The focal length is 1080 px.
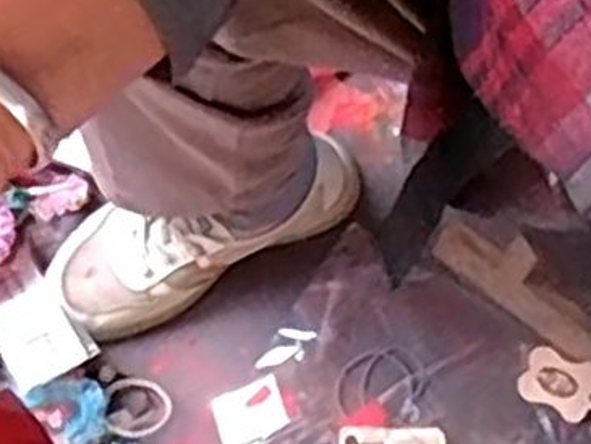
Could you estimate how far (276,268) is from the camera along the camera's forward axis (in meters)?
0.832

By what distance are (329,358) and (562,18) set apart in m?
0.546

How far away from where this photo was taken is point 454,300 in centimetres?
81.8

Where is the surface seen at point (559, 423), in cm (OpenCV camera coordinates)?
(19.5, 14.9, 78.5)

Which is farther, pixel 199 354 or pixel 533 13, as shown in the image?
pixel 199 354

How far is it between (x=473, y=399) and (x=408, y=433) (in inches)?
2.27

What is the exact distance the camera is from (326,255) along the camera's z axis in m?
0.829

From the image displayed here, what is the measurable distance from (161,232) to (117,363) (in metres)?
0.112

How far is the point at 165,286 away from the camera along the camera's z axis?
2.536ft

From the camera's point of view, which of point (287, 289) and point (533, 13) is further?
point (287, 289)

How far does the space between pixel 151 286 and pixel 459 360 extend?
23.3 cm

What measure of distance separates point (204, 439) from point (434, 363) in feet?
0.583

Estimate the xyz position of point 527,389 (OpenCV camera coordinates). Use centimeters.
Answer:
(17.0, 12.3, 78.4)

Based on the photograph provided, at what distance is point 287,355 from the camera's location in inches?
31.50

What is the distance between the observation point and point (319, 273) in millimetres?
823

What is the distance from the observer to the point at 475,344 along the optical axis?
80.6 centimetres

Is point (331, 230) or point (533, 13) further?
point (331, 230)

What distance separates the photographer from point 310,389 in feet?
2.572

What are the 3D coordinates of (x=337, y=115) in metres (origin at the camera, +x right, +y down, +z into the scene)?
(0.033, -0.083, 0.855)

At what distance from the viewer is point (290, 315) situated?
82.0 centimetres
